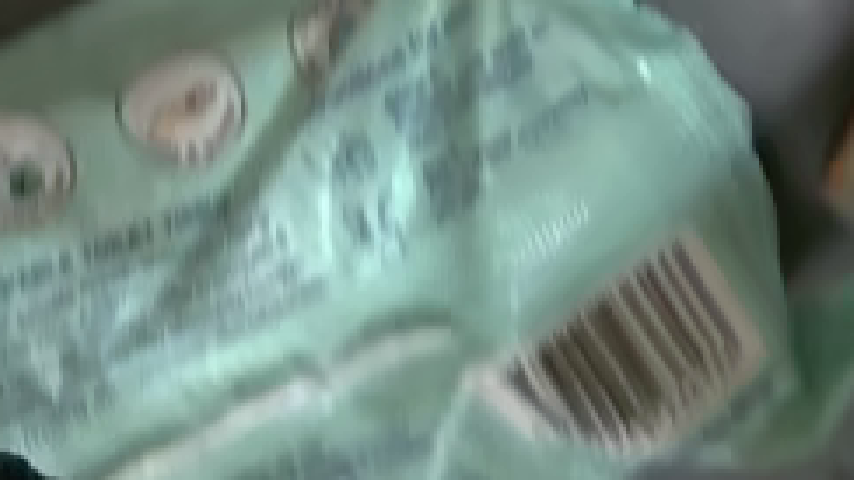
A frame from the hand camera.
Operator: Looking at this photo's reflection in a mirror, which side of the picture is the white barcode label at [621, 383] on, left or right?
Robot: left
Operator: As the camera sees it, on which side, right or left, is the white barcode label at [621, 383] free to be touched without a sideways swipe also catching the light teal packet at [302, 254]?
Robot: right
